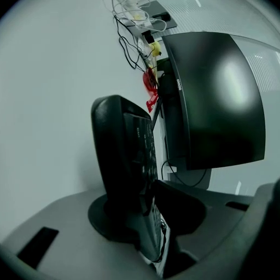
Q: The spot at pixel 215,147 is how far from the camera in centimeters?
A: 21.6
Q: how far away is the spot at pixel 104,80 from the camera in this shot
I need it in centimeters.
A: 10.9
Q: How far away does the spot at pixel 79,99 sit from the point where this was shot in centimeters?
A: 7.9
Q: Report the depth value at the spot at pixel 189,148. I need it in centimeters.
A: 25.4
